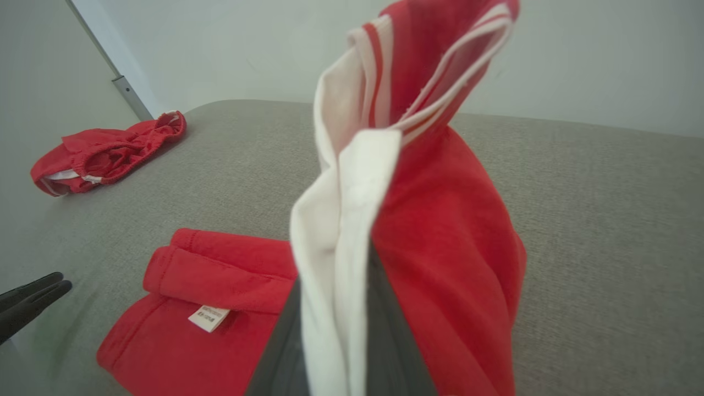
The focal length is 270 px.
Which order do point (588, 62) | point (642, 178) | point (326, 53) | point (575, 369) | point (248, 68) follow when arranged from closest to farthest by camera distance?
point (575, 369)
point (642, 178)
point (588, 62)
point (326, 53)
point (248, 68)

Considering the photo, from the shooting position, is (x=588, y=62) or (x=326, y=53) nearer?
(x=588, y=62)

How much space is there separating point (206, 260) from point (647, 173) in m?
0.365

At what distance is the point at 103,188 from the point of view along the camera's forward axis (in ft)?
1.191

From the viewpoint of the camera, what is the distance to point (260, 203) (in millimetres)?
267

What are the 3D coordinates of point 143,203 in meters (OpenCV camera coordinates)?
(-0.244, 0.007, 0.313)

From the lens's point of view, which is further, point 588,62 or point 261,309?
point 588,62

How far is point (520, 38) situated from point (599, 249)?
0.353m

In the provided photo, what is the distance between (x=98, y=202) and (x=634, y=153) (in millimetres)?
598

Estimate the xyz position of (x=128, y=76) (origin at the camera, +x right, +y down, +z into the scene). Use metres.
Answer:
(-0.757, -0.413, 0.895)

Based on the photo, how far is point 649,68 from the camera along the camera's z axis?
33.3 cm

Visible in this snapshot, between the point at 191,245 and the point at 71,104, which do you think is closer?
the point at 191,245

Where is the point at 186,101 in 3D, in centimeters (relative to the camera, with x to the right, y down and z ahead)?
(-55.4, -32.4, 90.1)

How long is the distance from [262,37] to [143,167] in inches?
15.62

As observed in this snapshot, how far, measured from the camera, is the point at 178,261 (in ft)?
0.672

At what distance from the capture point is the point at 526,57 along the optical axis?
1.304 feet

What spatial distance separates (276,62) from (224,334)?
24.02 inches

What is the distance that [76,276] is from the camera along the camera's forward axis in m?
0.268

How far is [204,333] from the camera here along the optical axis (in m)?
0.178

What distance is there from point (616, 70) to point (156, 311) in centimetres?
59.3

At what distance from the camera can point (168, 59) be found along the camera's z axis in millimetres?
802

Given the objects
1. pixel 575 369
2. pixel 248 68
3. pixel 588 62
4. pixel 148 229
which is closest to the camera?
pixel 575 369

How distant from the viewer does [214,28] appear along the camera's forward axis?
0.645 m
